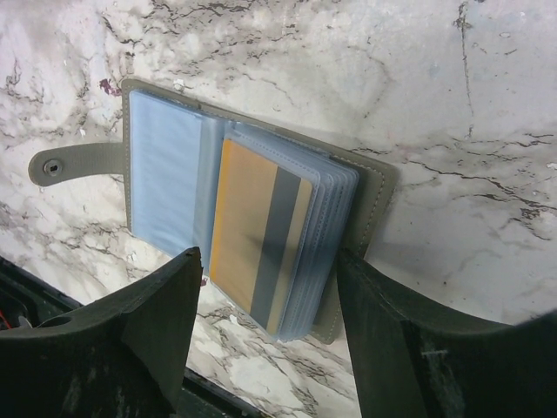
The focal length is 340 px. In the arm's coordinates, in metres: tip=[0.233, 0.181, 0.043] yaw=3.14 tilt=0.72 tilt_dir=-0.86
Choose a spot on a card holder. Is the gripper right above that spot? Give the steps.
Card holder: pixel (190, 202)
Going straight down, the gripper lands at: (270, 253)
Error right in the image ≈ -0.062 m
Error up in the image ≈ 0.011 m
Image right, in the arm's axes = (cos(yaw), sin(yaw)) = (cos(3.14), sin(3.14)) = (-1.000, 0.002)
Image up, in the arm's axes = (-sin(yaw), cos(yaw)) = (-0.002, -1.000)
Move = error right × image right + error up × image up = -0.062 × (-1.000, 0.002) + 0.011 × (-0.002, -1.000) = (0.062, -0.011) m
Target = tip + move = (0.233, 0.181) + (0.062, -0.011) = (0.295, 0.170) m
Distance to move = √(0.062² + (-0.011)²) = 0.063 m
Lined up (within 0.02 m)? 0.063 ≥ 0.02, so no
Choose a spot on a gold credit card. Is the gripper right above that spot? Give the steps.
Gold credit card: pixel (264, 199)
Going straight down, the gripper lands at: (270, 253)
Error right in the image ≈ -0.004 m
Error up in the image ≈ 0.024 m
Image right, in the arm's axes = (cos(yaw), sin(yaw)) = (cos(3.14), sin(3.14)) = (-1.000, 0.002)
Image up, in the arm's axes = (-sin(yaw), cos(yaw)) = (-0.002, -1.000)
Move = error right × image right + error up × image up = -0.004 × (-1.000, 0.002) + 0.024 × (-0.002, -1.000) = (0.004, -0.024) m
Target = tip + move = (0.233, 0.181) + (0.004, -0.024) = (0.237, 0.157) m
Distance to move = √(0.004² + (-0.024)²) = 0.024 m
Lined up (within 0.02 m)? 0.024 ≥ 0.02, so no
